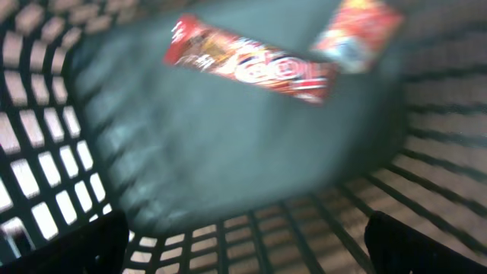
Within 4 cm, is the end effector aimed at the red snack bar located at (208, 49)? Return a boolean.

False

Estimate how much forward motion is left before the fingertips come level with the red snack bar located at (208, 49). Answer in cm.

19.8 cm.

